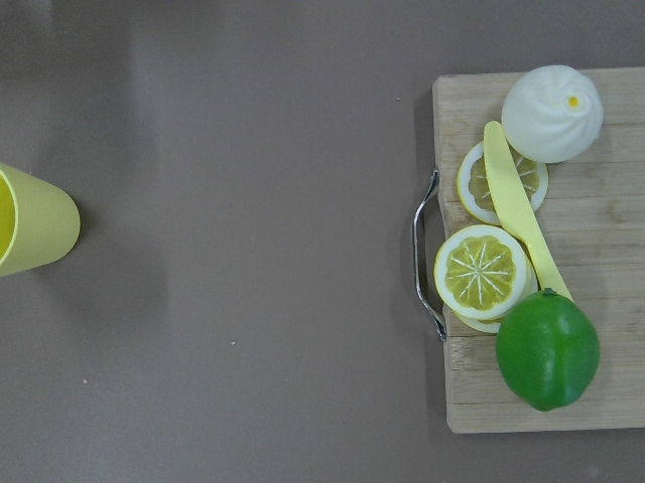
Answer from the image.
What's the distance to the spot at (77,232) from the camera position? About 324 mm.
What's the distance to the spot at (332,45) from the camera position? About 328 mm.
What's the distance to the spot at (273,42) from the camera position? About 329 mm.
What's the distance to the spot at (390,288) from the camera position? About 323 mm.
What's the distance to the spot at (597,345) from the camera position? About 270 mm.
